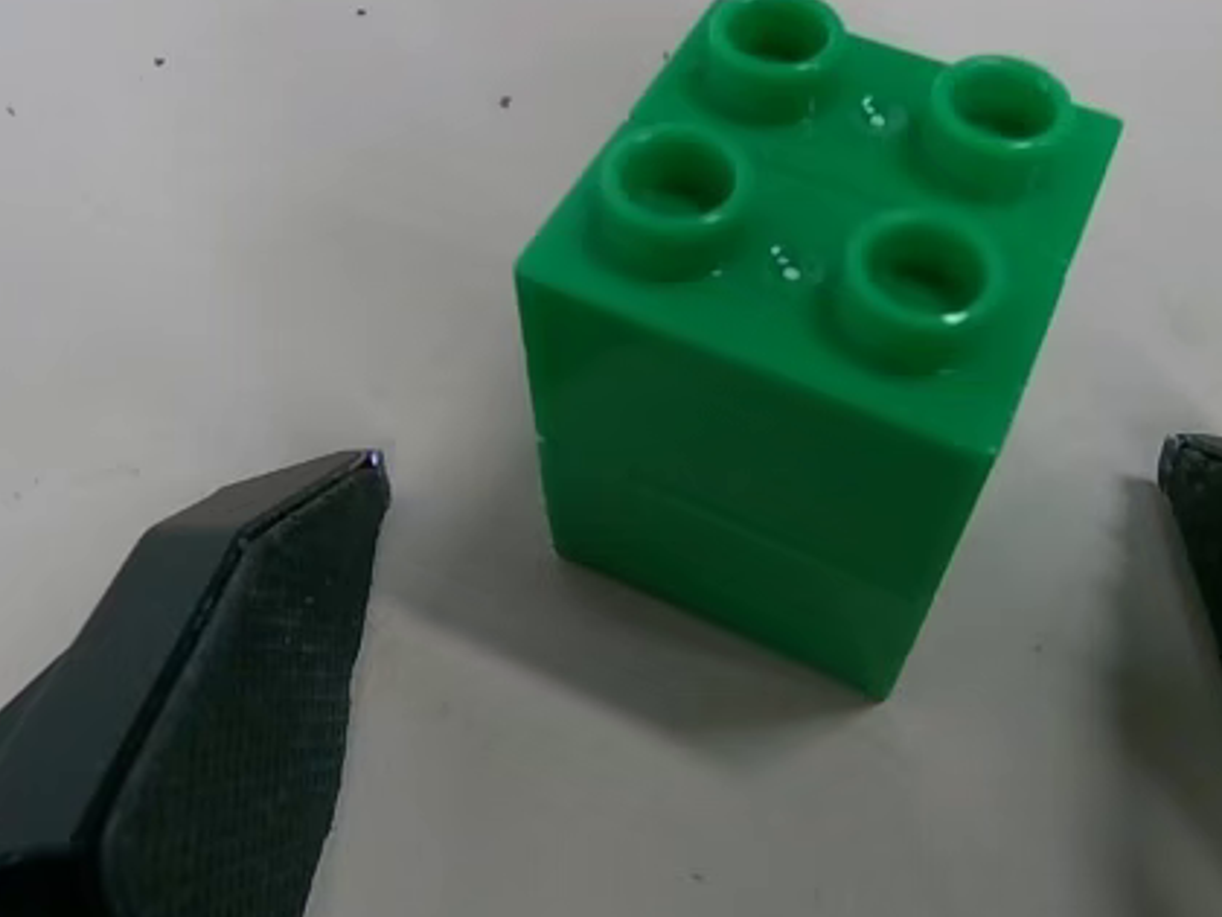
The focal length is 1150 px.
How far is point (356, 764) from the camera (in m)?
0.09
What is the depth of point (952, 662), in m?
0.09
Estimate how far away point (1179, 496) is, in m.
0.10
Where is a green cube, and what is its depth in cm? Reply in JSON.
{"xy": [787, 292], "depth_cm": 7.2}
